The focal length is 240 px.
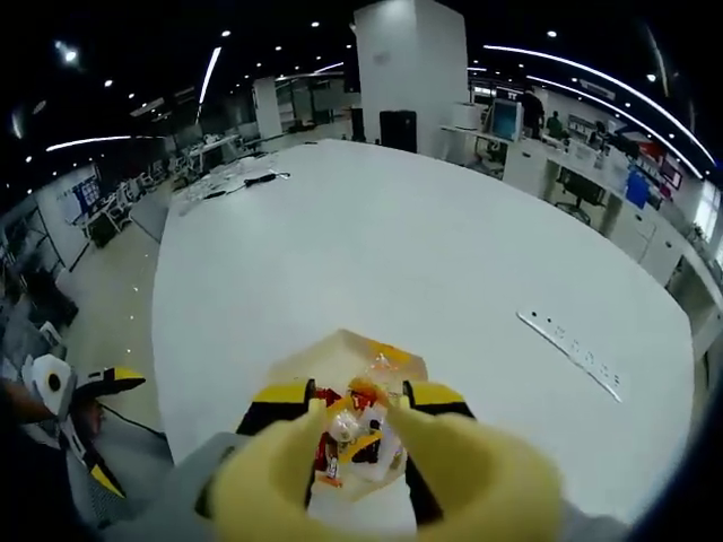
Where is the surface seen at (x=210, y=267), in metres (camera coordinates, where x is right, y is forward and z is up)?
(-0.354, 0.488, 0.016)

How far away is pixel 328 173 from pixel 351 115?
2858mm

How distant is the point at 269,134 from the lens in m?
5.027

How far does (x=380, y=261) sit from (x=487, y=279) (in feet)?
0.683

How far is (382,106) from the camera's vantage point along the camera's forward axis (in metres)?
2.411

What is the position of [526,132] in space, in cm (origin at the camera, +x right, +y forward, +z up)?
(216.0, 208.9, 182.4)

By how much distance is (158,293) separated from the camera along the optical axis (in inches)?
17.13

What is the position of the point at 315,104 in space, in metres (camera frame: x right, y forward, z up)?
(-1.125, 4.920, 4.362)

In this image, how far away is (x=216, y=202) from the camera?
806mm

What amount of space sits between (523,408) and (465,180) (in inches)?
30.34

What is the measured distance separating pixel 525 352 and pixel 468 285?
6.29 inches

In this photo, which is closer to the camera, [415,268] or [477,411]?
[477,411]

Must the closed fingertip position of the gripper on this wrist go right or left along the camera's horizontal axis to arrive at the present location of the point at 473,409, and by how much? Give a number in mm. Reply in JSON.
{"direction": "right", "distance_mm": 130}

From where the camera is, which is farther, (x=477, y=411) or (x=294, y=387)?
(x=477, y=411)

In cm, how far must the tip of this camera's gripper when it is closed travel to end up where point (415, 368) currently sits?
15.9

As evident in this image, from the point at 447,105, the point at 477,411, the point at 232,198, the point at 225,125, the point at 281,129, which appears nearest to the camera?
the point at 477,411

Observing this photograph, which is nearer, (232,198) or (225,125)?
(232,198)

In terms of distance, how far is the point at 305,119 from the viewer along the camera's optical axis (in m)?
5.180

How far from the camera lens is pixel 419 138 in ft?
7.627

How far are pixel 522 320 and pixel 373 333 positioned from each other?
0.251 meters

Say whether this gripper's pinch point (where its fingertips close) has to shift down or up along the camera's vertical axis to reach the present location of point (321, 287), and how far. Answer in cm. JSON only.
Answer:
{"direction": "up", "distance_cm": 3.2}

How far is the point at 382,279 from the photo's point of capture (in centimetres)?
41.8

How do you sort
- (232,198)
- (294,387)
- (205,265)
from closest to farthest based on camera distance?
(294,387)
(205,265)
(232,198)

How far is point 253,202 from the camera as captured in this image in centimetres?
74.1

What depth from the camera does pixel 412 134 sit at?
2241 millimetres

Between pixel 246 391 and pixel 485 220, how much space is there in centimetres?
63.0

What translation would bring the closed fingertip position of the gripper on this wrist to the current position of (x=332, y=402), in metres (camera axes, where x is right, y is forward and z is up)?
(-0.042, 0.115, -0.092)
